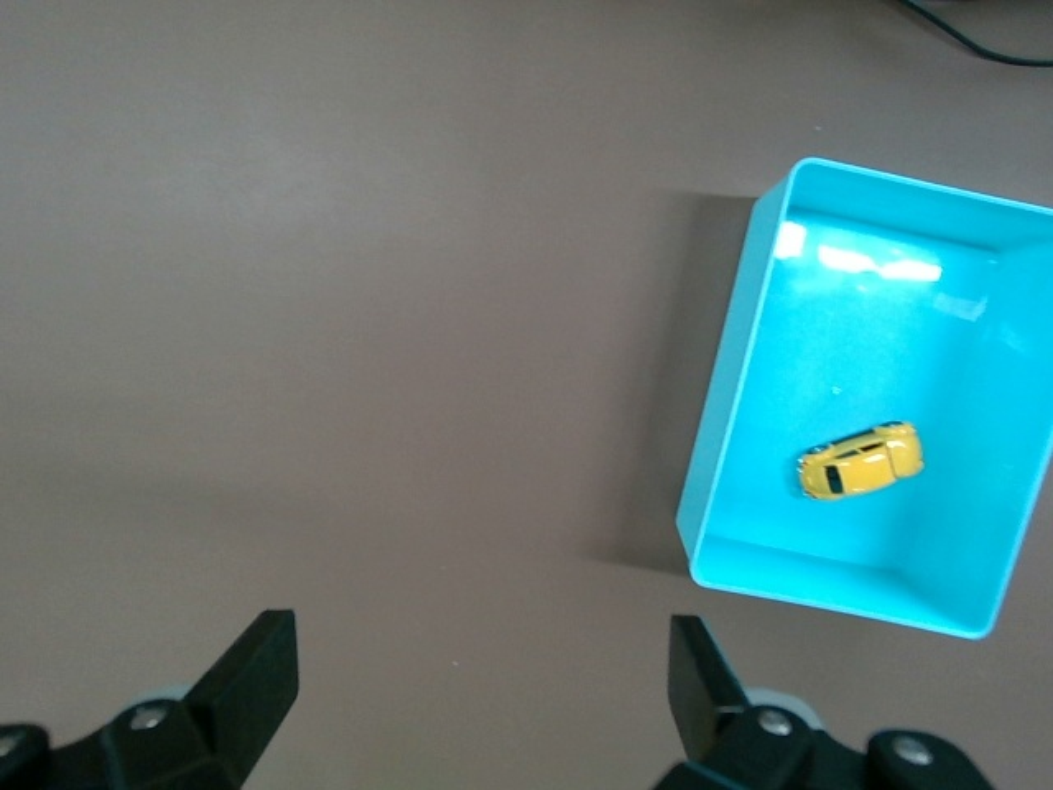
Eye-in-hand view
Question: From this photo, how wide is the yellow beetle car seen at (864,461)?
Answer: 5.0 cm.

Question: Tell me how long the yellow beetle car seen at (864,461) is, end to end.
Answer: 10.5 cm.

